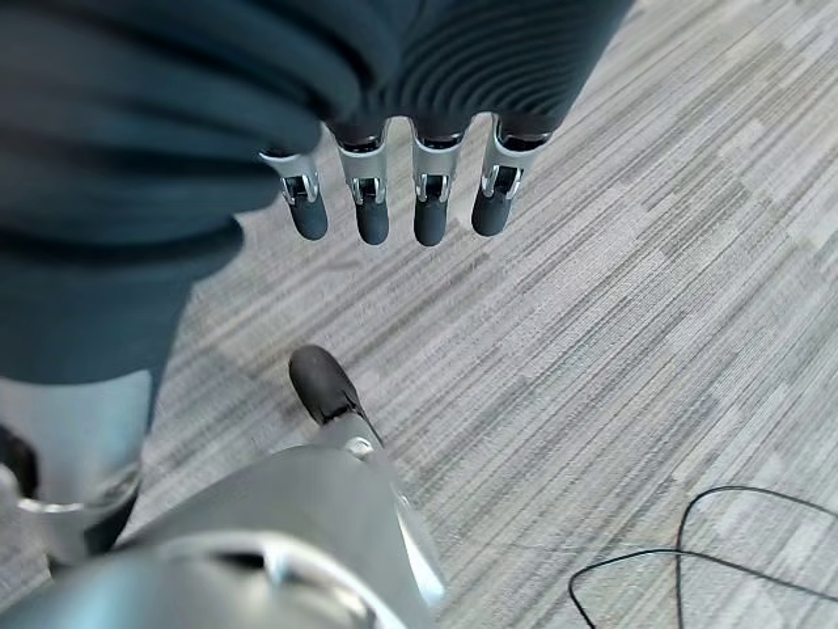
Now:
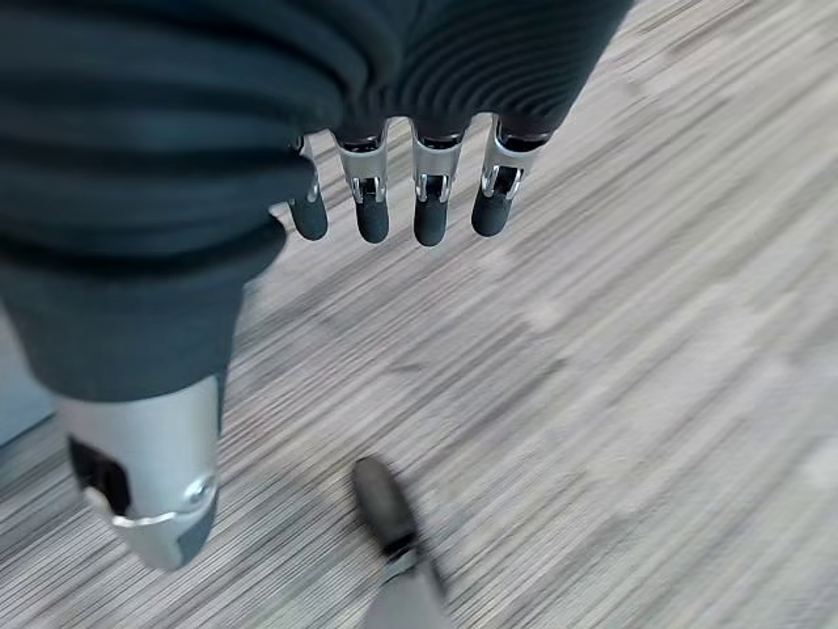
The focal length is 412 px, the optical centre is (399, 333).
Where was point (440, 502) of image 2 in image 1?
[375, 381]
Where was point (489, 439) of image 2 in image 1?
[419, 324]
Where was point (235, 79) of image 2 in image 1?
on the gripper
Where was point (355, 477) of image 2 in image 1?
[296, 363]
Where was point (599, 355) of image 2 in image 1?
[514, 248]
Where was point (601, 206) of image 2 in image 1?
hidden
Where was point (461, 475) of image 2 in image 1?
[395, 355]
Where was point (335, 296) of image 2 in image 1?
hidden
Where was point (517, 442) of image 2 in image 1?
[443, 326]
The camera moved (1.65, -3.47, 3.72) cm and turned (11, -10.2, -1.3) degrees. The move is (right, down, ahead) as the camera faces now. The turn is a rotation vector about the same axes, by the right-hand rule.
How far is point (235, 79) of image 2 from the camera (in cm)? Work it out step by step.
Match in image 1: it moves with the camera, so can't triangulate
Depth by eye ~ 4.9 cm
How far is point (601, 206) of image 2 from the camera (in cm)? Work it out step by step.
Match in image 1: hidden, so can't triangulate
Depth by eye ~ 64.2 cm
